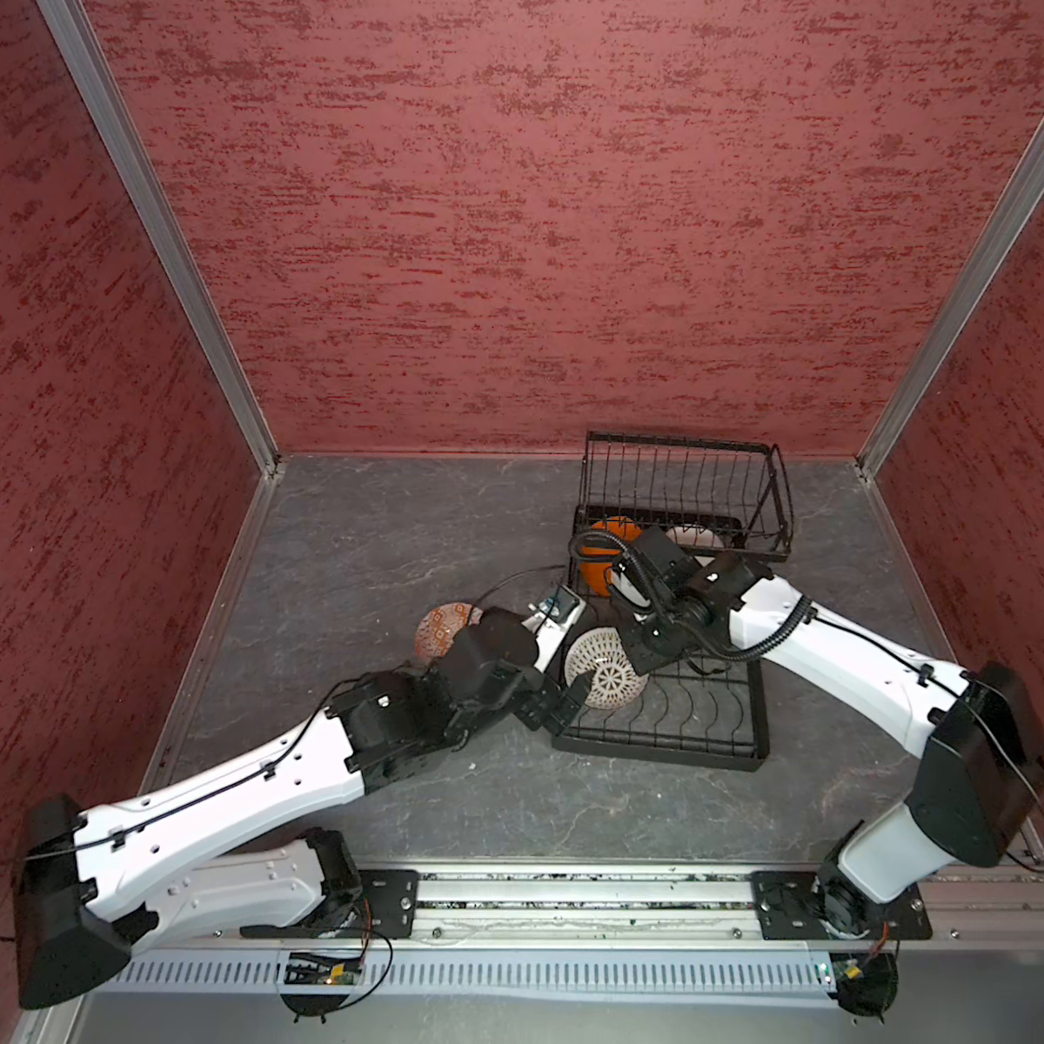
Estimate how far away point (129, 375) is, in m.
0.858
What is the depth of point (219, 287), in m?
0.995
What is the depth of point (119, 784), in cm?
84.0
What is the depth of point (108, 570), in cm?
81.5
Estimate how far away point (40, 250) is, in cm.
70.8
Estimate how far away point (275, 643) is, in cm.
98.4
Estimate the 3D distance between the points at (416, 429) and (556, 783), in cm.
69.7
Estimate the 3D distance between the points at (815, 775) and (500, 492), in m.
0.687
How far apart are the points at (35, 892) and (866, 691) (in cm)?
63.2
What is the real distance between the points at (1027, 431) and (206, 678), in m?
1.247
